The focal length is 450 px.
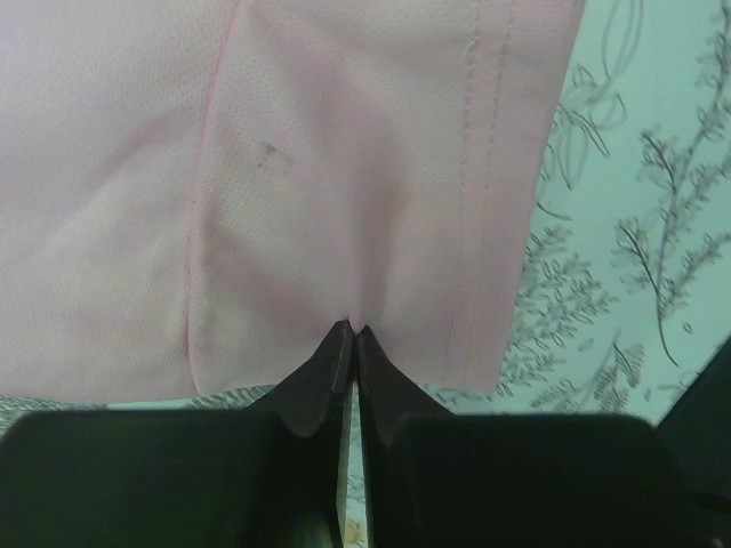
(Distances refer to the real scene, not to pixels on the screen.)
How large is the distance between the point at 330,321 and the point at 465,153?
0.065 m

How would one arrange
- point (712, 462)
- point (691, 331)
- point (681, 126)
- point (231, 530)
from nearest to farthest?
point (231, 530), point (681, 126), point (691, 331), point (712, 462)

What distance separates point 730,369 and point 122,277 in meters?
0.210

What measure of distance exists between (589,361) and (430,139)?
98 mm

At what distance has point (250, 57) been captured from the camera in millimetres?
112

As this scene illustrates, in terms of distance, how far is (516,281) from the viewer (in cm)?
14.1

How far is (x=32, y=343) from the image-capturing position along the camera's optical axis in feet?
0.483

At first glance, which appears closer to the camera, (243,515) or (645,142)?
(243,515)

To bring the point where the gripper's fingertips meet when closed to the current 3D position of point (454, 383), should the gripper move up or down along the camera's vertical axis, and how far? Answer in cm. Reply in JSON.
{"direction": "down", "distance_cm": 1.9}

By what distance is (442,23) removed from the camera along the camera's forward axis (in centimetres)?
10.7

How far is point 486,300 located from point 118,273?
115mm

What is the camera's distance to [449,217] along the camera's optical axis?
132mm

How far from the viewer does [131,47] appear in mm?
110

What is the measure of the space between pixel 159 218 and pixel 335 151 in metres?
0.055

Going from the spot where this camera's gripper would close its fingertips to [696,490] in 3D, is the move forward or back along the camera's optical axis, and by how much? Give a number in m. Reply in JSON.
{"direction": "forward", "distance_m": 0.040}

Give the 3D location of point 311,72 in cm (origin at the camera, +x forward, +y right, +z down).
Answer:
(11.4, -1.2, -5.3)

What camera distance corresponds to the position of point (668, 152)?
0.123m

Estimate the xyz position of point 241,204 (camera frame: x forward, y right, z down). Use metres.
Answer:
(0.128, -0.033, -0.021)

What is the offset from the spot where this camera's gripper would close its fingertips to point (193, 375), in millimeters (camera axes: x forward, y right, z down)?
(1, -54, 15)

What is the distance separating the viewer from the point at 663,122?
120mm

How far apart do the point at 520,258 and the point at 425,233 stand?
3.1 cm

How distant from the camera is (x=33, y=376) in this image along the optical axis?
154 millimetres

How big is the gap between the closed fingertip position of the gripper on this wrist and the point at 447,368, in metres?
0.036

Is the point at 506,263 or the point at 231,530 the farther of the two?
the point at 506,263

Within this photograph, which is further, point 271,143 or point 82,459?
point 271,143

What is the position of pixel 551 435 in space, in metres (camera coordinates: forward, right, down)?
(0.032, 0.014, 0.011)

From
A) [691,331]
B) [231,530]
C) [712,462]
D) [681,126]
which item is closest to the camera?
[231,530]
